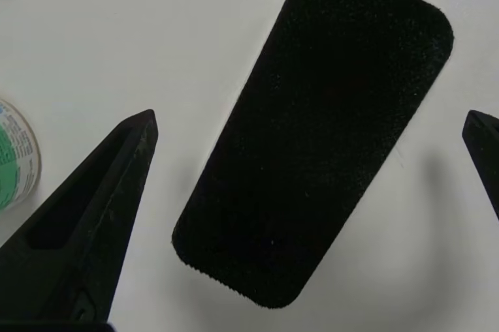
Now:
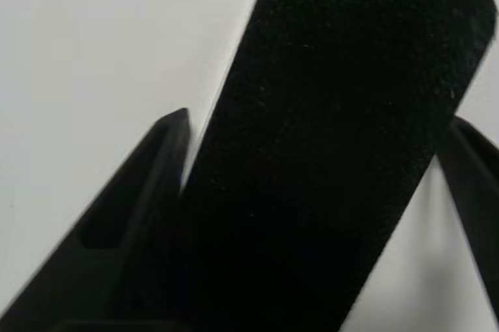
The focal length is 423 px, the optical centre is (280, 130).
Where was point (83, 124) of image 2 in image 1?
[153, 100]
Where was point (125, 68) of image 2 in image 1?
[186, 58]
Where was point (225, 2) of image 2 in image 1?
[265, 10]
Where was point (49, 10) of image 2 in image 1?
[131, 12]
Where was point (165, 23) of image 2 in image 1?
[218, 25]
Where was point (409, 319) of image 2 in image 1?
[401, 266]
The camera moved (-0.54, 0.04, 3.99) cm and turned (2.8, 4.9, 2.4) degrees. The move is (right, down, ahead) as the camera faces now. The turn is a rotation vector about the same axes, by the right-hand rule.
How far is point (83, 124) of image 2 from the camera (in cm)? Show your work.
Match in image 1: (153, 100)
Lens distortion: small
Without the rotation = (153, 100) rotated by (-2.8, -4.9, -2.4) degrees = (112, 126)
Disparity in x = 112 - 83 = 29 px
Pixels from centre = 112 - 280 = -168 px
Depth = (focal length · move right - pixels from centre · move ahead) / disparity = (423 · (-0.54) - (-168) · 3.99) / 29 = (-228.42 - (-670.32)) / 29 = 441.9 / 29 = 15.2 cm
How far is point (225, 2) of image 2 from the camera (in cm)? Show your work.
Match in image 1: (265, 10)
Lens distortion: small
Without the rotation = (265, 10) rotated by (-2.8, -4.9, -2.4) degrees = (224, 33)
Disparity in y = 33 - 2 = 31 px
Pixels from centre = 33 - 130 = -97 px
Depth = (focal length · move down - pixels from centre · move ahead) / disparity = (423 · 0.04 - (-97) · 3.99) / 31 = (16.92 - (-387.03)) / 31 = 403.95 / 31 = 13.0 cm
